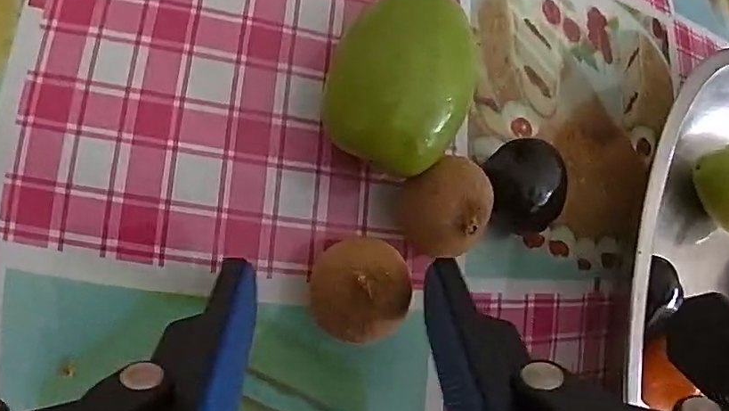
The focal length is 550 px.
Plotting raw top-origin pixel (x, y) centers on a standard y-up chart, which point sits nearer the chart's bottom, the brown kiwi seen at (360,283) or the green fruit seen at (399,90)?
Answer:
The green fruit.
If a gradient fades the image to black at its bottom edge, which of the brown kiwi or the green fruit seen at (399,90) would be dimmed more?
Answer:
The brown kiwi.
